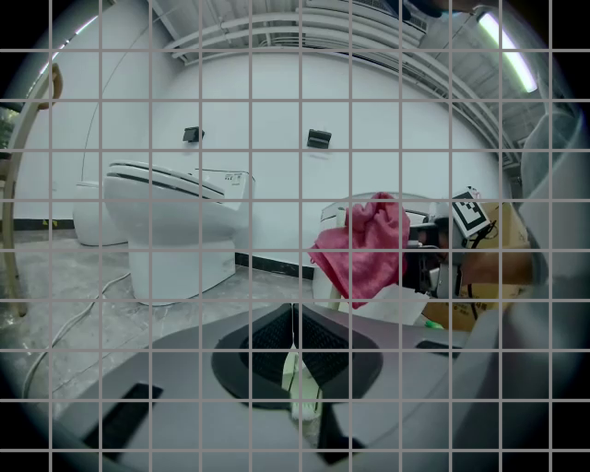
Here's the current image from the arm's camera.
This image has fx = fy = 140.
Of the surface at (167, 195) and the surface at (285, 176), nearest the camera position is the surface at (167, 195).
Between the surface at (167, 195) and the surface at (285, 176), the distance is 82.2 cm.
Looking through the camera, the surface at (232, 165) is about 98.5 cm away.
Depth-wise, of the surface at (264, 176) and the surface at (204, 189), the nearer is the surface at (204, 189).
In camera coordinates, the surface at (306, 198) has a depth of 98.5 cm.
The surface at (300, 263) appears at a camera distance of 100.5 cm.
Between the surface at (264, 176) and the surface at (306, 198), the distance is 36.0 cm.
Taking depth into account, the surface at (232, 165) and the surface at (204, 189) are 74.7 cm apart.
